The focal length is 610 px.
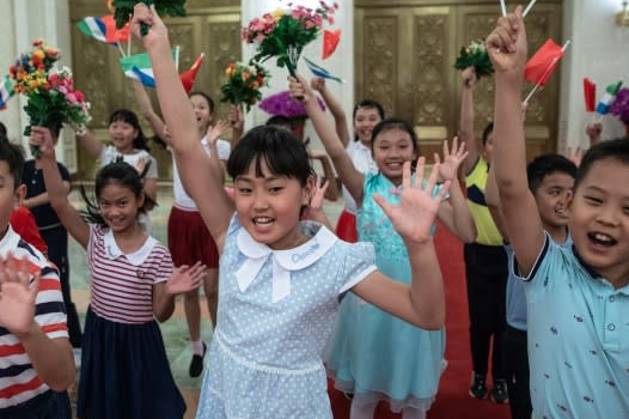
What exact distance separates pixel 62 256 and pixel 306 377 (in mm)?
2867

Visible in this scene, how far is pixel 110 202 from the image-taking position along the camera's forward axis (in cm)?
249

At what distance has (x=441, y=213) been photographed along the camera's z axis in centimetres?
260

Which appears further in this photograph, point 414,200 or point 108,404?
point 108,404

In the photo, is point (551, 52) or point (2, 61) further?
point (2, 61)

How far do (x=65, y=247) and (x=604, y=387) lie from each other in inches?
136

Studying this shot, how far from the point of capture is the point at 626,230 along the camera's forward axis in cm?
153

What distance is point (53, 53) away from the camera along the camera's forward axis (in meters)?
3.48

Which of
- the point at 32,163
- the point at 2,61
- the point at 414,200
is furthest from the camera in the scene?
the point at 2,61

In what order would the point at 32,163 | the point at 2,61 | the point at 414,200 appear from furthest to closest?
the point at 2,61, the point at 32,163, the point at 414,200

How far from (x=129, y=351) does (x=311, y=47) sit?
6.62 metres

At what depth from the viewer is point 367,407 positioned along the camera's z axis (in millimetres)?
2604

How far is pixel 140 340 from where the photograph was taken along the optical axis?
2441 millimetres

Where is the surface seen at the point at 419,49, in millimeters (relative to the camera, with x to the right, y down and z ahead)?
(1604, -2460, 9433)

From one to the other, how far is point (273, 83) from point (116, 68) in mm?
2866

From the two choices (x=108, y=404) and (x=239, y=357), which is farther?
(x=108, y=404)

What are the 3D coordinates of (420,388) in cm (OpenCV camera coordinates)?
(43, 73, 256)

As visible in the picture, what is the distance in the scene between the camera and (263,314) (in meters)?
1.66

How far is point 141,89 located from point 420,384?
8.23ft

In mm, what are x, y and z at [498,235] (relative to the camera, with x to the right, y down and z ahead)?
(985, 136, 3363)

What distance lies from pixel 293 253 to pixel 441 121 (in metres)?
8.29

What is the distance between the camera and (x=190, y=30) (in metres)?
9.52

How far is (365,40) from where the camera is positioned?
944 cm
